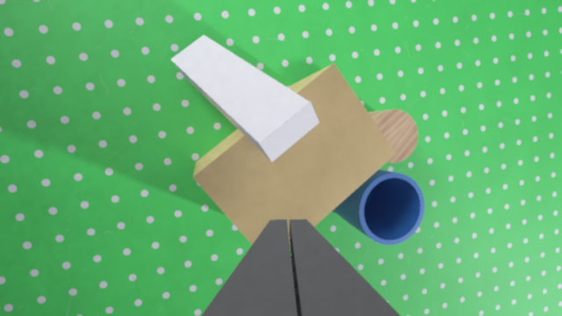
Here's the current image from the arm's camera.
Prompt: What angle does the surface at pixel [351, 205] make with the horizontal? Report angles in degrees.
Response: 89

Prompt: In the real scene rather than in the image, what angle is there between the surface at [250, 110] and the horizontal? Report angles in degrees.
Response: 56

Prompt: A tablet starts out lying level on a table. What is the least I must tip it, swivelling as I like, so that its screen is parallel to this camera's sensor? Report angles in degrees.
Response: 14

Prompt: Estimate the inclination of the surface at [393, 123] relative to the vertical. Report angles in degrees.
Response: 90

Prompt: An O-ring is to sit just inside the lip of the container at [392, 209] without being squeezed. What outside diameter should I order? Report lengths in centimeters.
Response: 5.9

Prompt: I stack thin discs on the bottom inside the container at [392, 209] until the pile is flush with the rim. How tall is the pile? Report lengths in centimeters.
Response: 8.4

